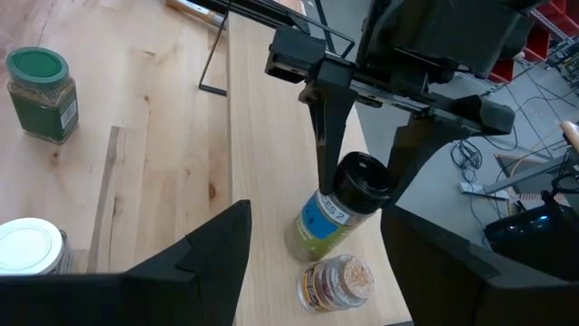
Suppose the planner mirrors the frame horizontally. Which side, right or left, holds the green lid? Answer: right
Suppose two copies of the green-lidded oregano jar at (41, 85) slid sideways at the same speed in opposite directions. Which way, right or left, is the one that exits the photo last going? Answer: right
